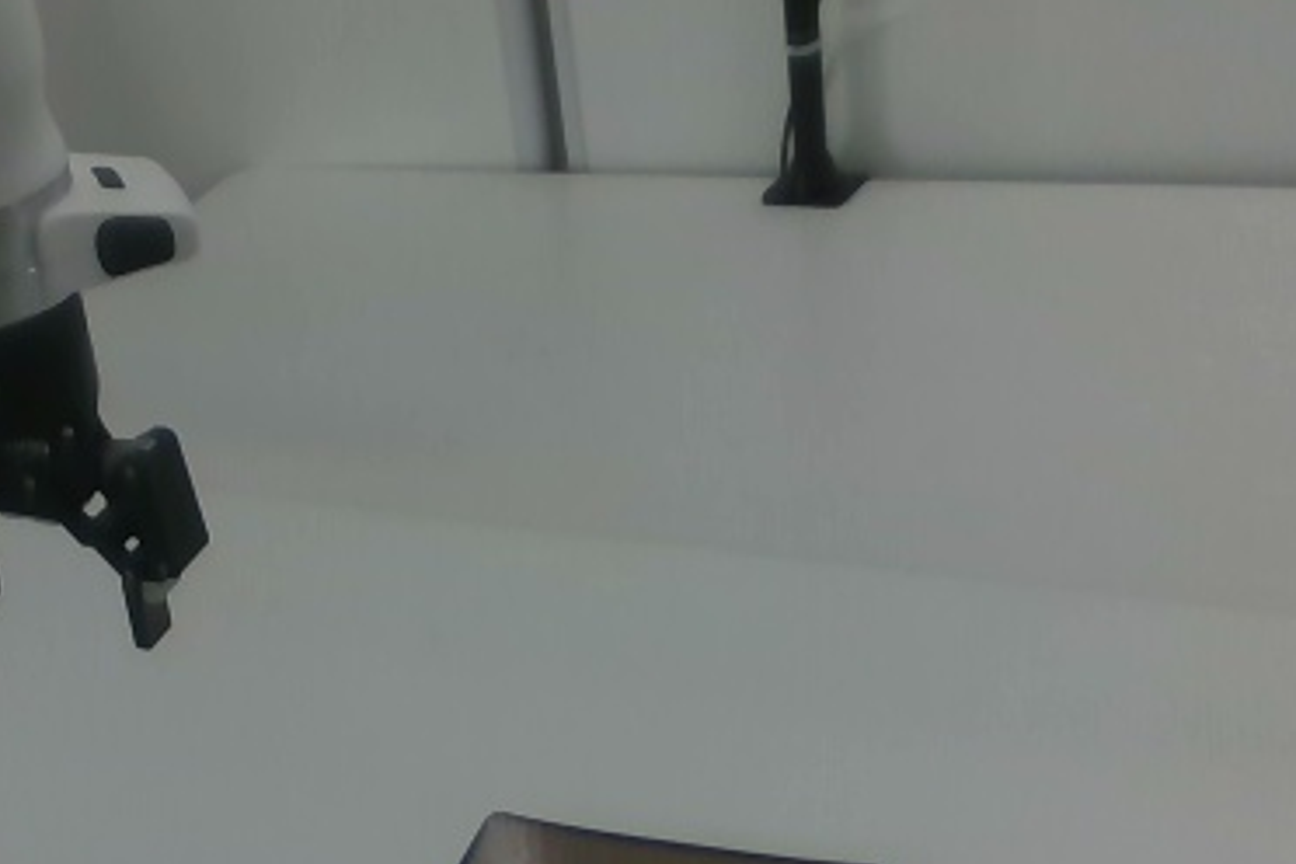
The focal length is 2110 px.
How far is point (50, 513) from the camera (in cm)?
89.2
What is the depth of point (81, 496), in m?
0.890
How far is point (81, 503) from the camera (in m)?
0.895
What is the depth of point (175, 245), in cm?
84.1
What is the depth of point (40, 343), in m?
0.839
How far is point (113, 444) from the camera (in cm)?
87.6
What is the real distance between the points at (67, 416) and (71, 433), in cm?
1.0
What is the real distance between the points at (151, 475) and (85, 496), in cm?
4.0
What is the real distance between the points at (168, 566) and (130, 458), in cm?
5.2
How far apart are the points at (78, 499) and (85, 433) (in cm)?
3.2
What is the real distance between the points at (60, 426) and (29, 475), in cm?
3.0
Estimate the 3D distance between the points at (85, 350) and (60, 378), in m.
0.020
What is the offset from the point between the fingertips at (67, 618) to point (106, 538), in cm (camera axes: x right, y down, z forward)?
2.5, -3.4, -6.3
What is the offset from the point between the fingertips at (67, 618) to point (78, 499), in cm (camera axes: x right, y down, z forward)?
1.3, -5.0, -6.2
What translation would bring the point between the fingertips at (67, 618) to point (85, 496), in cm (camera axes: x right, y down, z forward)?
1.6, -5.1, -6.2
